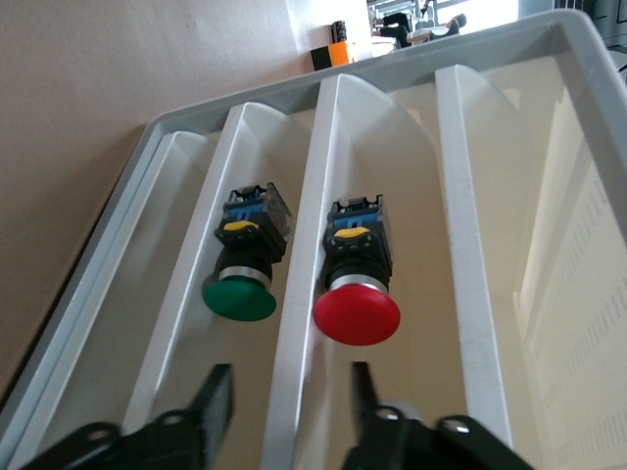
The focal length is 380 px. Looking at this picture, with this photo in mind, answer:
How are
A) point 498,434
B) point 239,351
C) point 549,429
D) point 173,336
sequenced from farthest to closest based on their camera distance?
point 549,429, point 239,351, point 173,336, point 498,434

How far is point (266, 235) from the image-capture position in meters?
0.207

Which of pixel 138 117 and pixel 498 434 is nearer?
pixel 498 434

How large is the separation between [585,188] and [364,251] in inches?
5.50

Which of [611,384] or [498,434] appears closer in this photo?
[498,434]

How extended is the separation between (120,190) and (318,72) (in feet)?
0.494

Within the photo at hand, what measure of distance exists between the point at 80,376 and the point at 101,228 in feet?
0.289

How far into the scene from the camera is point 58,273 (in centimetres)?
21.9

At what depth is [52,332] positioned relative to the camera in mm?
201

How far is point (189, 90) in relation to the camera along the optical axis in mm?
344

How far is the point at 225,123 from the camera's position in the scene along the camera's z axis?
0.248 meters

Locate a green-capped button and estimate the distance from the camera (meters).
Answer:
[239,291], 0.195 meters

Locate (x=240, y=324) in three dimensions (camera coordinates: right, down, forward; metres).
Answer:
(-0.042, 0.047, 0.211)

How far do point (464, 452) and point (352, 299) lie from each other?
0.072 metres

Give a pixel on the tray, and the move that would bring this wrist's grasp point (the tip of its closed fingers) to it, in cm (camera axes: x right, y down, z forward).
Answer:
[461,196], offset (7.7, -8.2, 0.9)

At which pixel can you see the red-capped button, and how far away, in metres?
(355,311), 0.160 metres

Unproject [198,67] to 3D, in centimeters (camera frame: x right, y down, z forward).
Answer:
(-11.2, -16.4, 35.9)

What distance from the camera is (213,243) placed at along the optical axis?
20.9 cm

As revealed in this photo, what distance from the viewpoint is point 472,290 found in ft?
0.484

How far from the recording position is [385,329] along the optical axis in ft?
0.537
